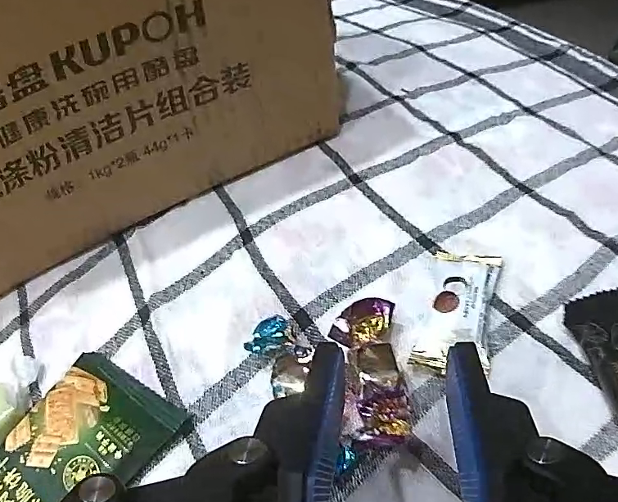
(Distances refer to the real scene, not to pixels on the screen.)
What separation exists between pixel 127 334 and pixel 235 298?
0.047 metres

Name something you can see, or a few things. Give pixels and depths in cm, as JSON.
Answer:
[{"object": "white sachet", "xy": [458, 312], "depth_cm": 16.7}, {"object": "cardboard box", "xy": [90, 99], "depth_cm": 18.5}, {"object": "checked tablecloth", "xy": [565, 165], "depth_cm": 23.1}, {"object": "green cracker packet", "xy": [74, 443], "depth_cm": 14.6}]

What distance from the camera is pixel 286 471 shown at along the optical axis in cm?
8.1

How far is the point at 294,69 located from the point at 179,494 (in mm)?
198

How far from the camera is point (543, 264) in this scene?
0.618 feet

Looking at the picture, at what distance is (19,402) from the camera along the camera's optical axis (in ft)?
0.546

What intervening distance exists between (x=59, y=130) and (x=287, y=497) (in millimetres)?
172

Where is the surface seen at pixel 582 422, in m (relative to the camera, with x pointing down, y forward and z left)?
(0.057, 0.139, -0.086)

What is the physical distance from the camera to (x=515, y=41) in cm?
34.2

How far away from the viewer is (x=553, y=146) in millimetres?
243

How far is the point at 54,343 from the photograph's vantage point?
19.3 centimetres

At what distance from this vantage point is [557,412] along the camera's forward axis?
0.144 m

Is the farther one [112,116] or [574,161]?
[574,161]

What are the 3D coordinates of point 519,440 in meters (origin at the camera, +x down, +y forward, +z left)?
(0.035, 0.081, -0.037)

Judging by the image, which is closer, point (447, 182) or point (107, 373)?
point (107, 373)

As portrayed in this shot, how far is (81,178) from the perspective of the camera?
0.204 metres

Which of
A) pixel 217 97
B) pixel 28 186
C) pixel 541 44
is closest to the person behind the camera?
pixel 28 186

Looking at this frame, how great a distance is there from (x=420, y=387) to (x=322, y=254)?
0.240 feet
